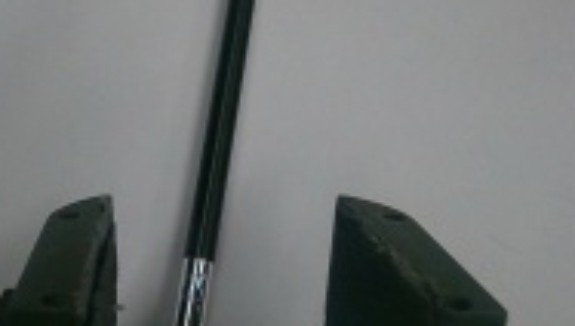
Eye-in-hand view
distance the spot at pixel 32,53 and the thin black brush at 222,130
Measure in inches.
That's roughly 1.7 in.

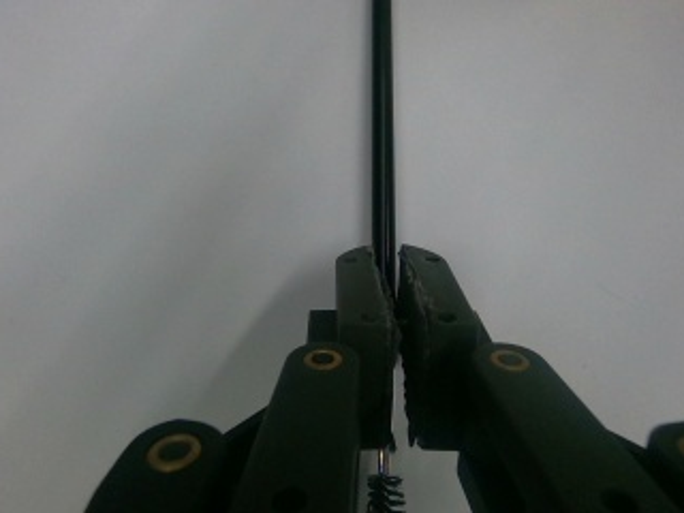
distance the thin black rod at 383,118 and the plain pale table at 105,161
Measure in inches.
That's roughly 3.0 in.

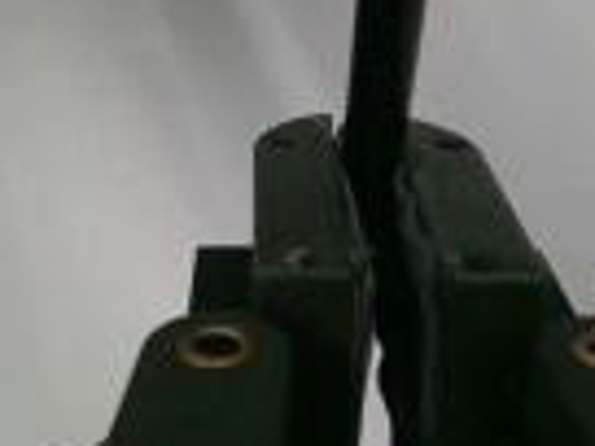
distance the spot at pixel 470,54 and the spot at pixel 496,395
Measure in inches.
That's roughly 7.8 in.

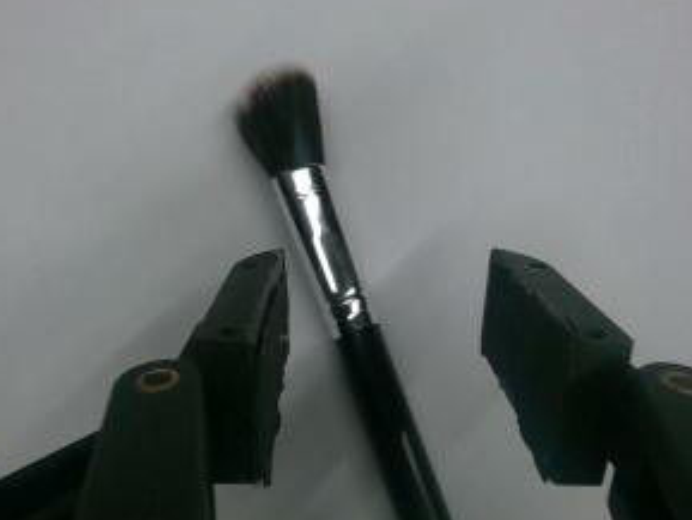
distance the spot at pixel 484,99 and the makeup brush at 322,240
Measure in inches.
That's roughly 2.7 in.

